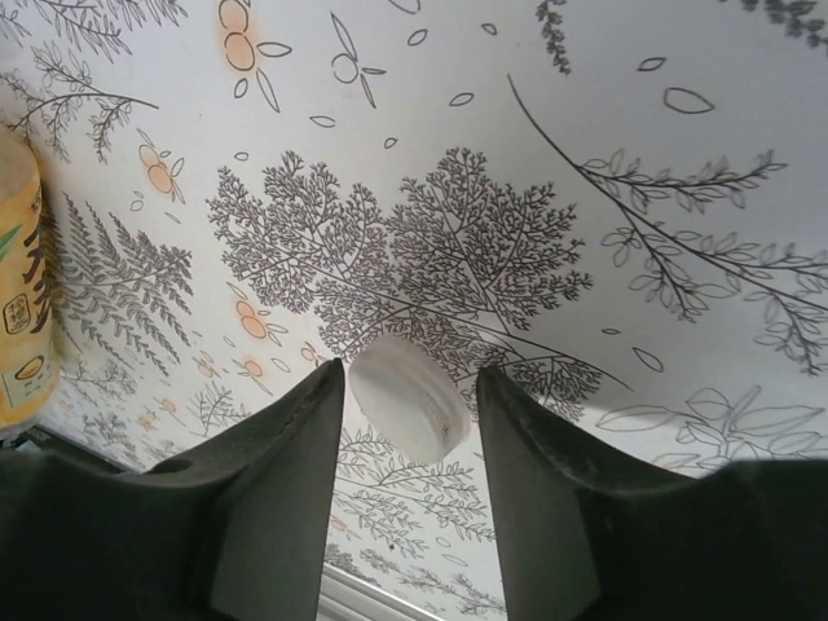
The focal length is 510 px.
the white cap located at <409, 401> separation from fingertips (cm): 0.8
